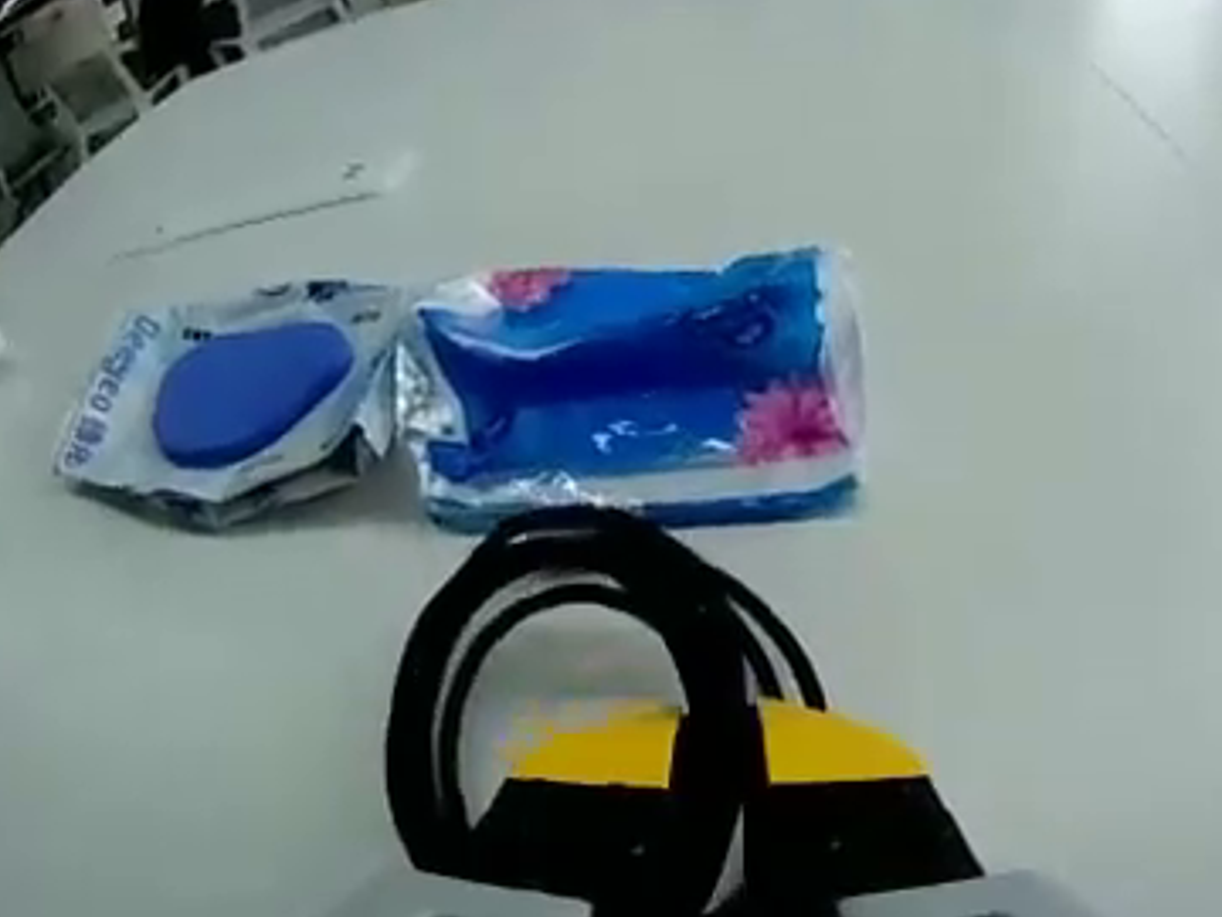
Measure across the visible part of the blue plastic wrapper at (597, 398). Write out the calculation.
Real span ~ 14.3 cm
Edges: (401, 413), (861, 379)
Span in pixels = sqrt((861 - 401)**2 + (413 - 379)**2) = 461 px
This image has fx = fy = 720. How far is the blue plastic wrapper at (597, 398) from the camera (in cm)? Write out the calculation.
Distance from the camera = focal length * real span / span in pixels = 720 * 14.3 / 461 = 22.3 cm
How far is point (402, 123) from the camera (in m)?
0.472
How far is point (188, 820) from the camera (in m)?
0.138
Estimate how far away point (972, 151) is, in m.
0.331
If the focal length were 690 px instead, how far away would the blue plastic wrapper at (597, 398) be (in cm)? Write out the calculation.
Distance from the camera = focal length * real span / span in pixels = 690 * 14.3 / 461 = 21.4 cm
